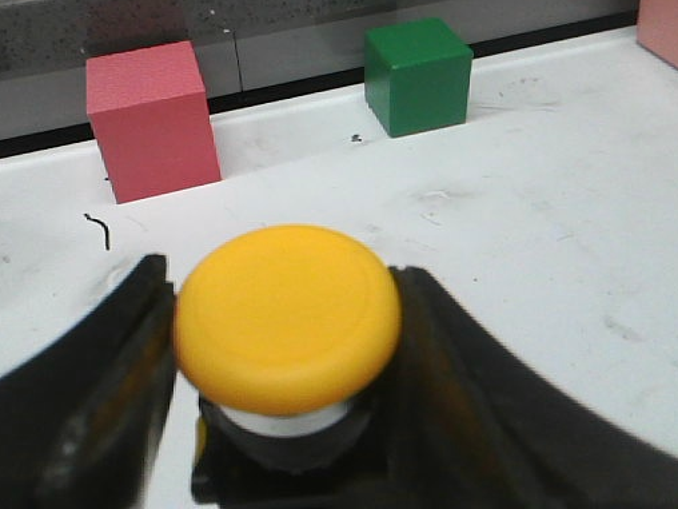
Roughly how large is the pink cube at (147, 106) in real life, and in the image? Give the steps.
True size: about 8.1 cm
Edges: (135, 51), (166, 192)
Size in pixels = sqrt((166 - 135)^2 + (192 - 51)^2) = 144 px
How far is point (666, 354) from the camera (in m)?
0.26
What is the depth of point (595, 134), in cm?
37.4
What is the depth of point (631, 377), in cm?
25.1
